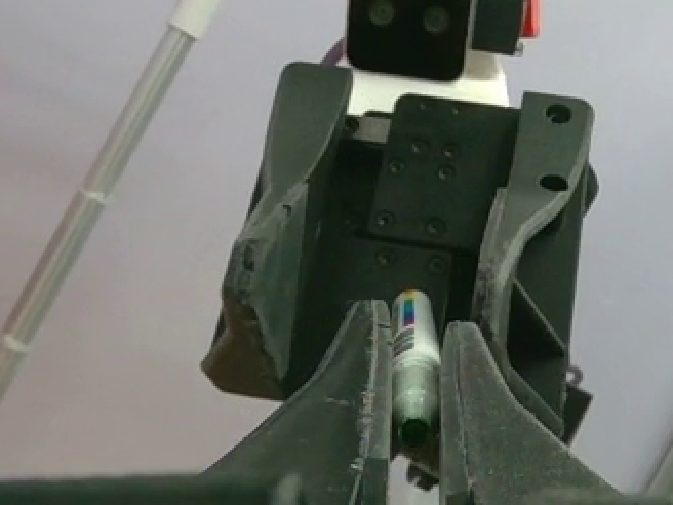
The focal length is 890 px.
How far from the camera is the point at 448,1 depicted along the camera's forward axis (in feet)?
0.91

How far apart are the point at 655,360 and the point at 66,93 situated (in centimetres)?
58.2

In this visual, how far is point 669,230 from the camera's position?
77.8cm

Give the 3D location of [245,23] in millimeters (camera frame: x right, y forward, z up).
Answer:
(-80, 795, 204)

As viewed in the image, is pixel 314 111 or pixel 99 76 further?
pixel 99 76

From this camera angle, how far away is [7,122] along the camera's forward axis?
2.683ft

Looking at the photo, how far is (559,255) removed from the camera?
24.3 centimetres

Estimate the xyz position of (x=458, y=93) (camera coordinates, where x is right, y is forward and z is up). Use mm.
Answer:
(41, 295, 54)

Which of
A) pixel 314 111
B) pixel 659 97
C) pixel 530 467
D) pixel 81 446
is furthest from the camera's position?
pixel 81 446

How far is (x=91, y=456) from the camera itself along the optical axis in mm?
834

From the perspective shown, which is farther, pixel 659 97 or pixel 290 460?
pixel 659 97

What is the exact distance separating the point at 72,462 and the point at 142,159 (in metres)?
0.28

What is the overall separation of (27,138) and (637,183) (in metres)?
0.55

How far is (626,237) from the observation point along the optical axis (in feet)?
2.56

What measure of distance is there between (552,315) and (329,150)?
0.08 metres

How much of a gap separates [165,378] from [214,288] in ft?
0.31

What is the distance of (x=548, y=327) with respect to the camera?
0.23 metres

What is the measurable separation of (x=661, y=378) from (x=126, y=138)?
0.51 m

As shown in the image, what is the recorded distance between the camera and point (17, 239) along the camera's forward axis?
32.47 inches

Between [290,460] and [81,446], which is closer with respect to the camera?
[290,460]

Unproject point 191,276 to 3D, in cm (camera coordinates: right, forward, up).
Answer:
(-12.8, 81.6, -2.1)

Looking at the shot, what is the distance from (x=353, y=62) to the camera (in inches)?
11.72

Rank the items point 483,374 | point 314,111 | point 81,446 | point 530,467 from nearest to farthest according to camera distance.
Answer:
1. point 530,467
2. point 483,374
3. point 314,111
4. point 81,446
